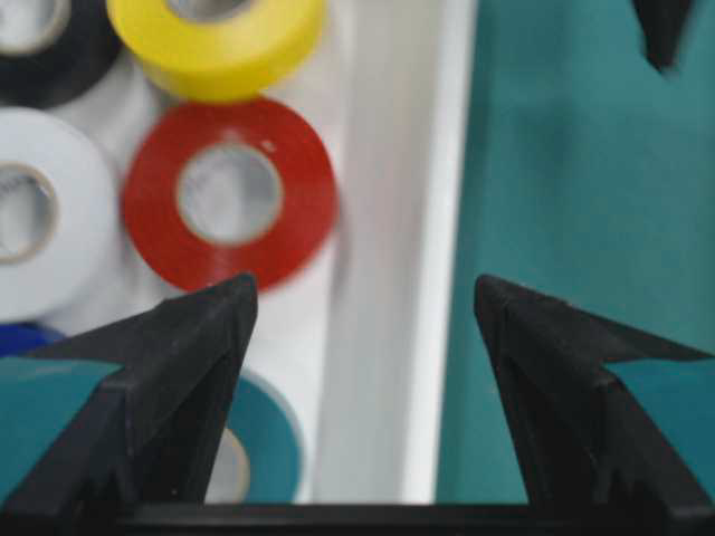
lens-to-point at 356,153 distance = 0.263 meters.
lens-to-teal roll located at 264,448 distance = 0.238 meters.
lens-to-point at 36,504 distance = 0.080 meters.
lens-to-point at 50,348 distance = 0.109 meters.
